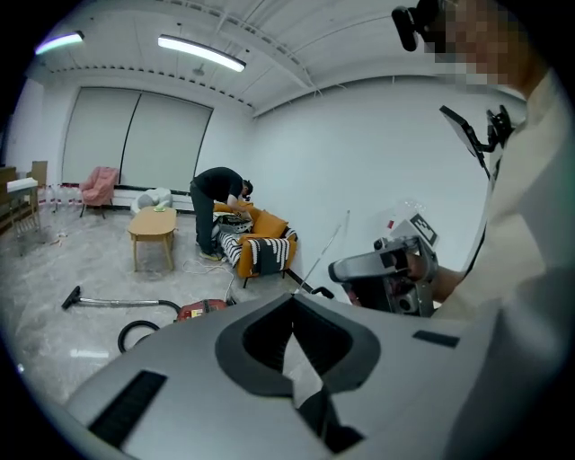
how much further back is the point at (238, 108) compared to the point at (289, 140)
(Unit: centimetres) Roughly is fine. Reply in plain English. Depth-wise, the point at (238, 108) exceeds the point at (289, 140) by 60 cm.
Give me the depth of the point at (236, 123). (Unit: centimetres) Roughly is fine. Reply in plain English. The estimated depth of the point at (236, 123) from the camera is 269 cm.
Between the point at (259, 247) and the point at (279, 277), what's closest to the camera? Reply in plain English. Between the point at (259, 247) and the point at (279, 277), the one more in the foreground is the point at (259, 247).
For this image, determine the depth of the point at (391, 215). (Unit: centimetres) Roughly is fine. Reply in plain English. The image puts the point at (391, 215) at a depth of 101 cm.
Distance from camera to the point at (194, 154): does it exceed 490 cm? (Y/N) N
